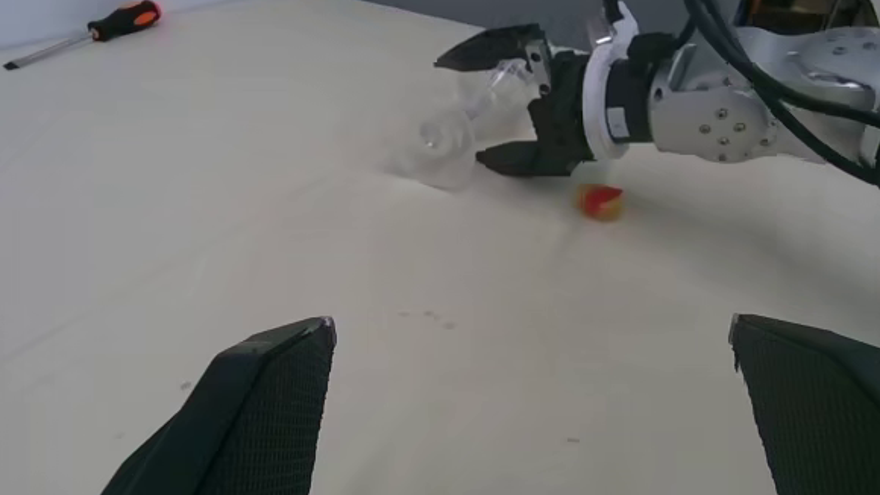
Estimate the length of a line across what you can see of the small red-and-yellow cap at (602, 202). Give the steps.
Physical size: about 3.1 cm
Opposite edges: (575, 202), (622, 202)
Apparent size = 622 - 575 = 47 px
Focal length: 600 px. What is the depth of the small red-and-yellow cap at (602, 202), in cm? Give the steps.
Distance = focal length * physical size / apparent size = 600 * 3.1 / 47 = 39.6 cm
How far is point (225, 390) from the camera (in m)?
0.07
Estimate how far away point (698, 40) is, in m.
0.31
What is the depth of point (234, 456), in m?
0.07
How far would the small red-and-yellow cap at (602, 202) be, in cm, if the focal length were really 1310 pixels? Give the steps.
Distance = focal length * physical size / apparent size = 1310 * 3.1 / 47 = 86.4 cm
